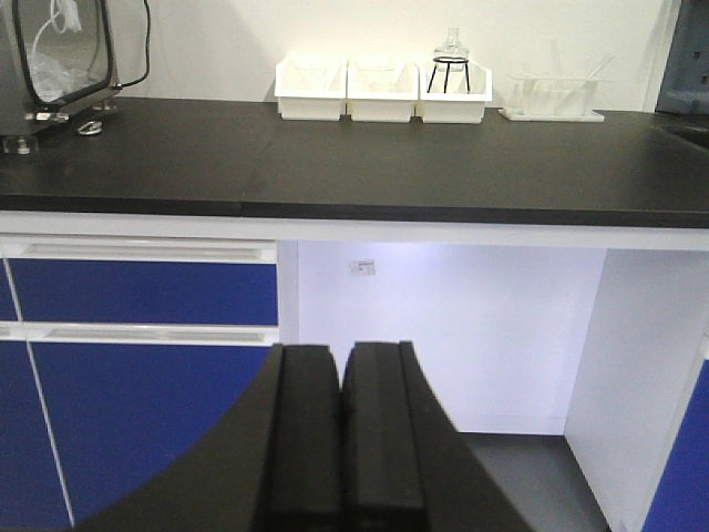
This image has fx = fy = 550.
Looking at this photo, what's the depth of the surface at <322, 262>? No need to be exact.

46 inches.

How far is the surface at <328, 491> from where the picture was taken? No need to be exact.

3 inches.

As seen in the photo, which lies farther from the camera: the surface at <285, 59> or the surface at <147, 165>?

The surface at <285, 59>.

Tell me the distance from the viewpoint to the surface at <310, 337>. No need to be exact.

50 inches.

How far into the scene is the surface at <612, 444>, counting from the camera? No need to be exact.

44 inches.

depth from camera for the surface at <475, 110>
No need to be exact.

46 inches.

